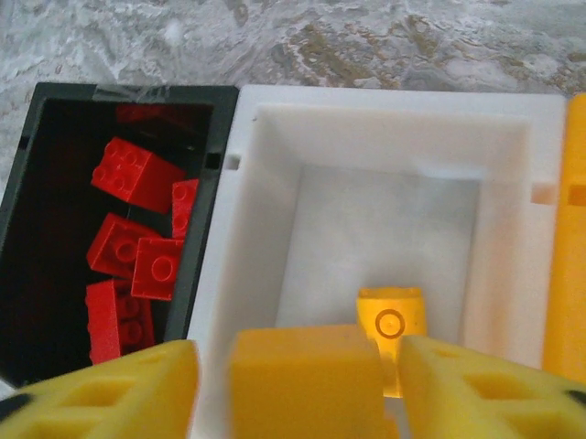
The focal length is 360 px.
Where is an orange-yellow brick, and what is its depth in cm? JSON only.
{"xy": [391, 321], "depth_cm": 16.3}
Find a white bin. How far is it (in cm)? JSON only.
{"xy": [395, 96], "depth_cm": 13.4}
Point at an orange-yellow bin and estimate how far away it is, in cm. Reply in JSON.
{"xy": [564, 274], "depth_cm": 10.8}
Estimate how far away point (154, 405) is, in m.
0.068
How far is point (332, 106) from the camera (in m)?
0.140
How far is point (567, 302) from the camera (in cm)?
10.6
